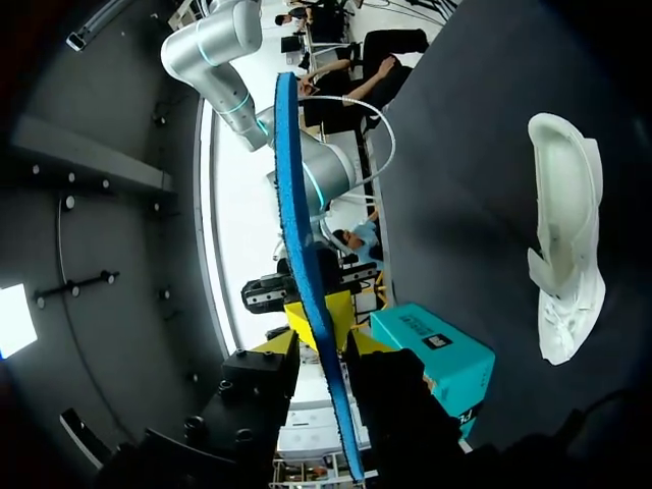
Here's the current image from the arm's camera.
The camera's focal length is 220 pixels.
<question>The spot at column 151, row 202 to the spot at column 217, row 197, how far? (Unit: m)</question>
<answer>around 1.11m</answer>
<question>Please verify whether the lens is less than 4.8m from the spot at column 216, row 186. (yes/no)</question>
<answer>yes</answer>
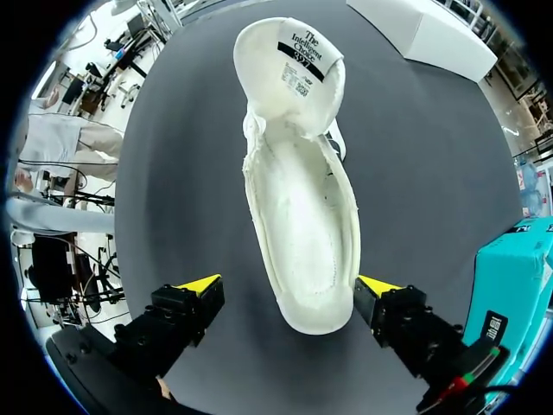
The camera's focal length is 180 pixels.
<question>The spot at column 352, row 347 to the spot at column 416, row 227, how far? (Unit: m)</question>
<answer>around 0.18m</answer>
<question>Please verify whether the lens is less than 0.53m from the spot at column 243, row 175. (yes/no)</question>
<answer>yes</answer>
